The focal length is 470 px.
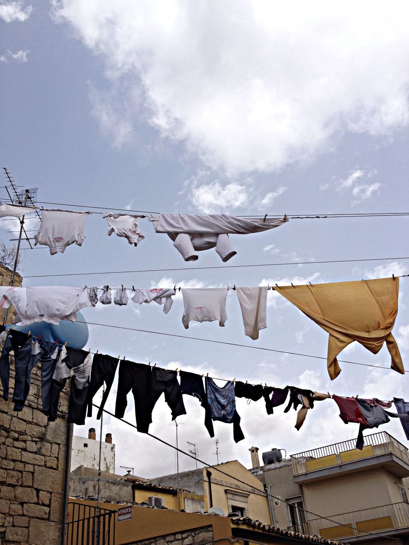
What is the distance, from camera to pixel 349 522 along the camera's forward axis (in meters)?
17.3

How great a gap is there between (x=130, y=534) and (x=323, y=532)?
1036 centimetres

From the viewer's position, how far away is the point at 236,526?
9.32m

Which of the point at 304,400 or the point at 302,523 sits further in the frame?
the point at 302,523

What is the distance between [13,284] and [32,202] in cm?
152

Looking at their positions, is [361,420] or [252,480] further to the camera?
[252,480]

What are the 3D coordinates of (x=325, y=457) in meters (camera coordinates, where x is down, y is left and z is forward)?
(7.45, -4.85, 18.97)

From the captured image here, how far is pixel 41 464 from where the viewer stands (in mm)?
7246

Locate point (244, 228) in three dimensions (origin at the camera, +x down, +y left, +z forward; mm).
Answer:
(-700, -626, 7430)

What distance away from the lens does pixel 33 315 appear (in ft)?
22.0

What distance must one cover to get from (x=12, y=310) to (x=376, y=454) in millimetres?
14745

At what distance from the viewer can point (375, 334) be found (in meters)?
7.72

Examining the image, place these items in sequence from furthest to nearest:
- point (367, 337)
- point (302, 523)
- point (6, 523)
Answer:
point (302, 523) > point (367, 337) > point (6, 523)

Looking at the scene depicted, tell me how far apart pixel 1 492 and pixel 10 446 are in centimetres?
64

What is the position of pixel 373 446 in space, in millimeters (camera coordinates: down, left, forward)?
(6614, -6421, 17922)

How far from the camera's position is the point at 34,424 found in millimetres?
7434

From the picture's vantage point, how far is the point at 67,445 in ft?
25.5

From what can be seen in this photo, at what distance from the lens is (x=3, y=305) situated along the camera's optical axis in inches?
272

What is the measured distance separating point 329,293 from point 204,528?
544cm

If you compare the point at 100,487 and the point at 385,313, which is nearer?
the point at 385,313

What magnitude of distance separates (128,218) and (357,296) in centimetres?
402

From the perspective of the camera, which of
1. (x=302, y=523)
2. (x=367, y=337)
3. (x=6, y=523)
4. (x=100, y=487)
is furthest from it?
(x=302, y=523)

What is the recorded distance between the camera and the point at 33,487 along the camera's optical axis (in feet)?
22.9
